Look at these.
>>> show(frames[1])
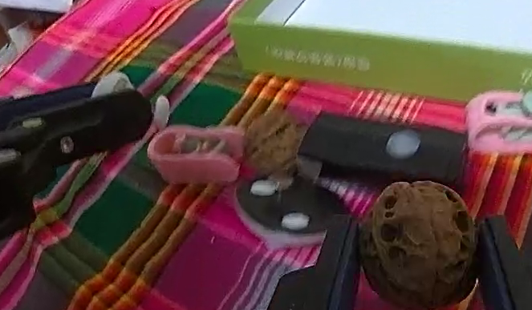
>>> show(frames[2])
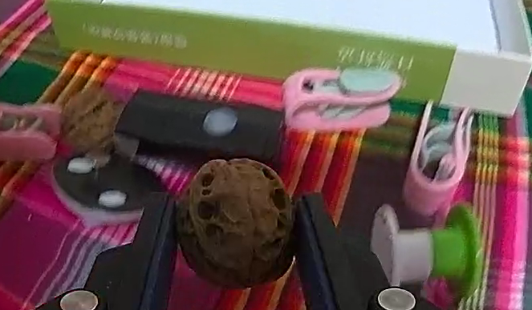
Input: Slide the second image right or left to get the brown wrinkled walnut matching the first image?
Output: Right
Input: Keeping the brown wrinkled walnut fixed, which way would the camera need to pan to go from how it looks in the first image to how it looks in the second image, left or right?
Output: Right
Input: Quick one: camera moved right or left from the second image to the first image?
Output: Left
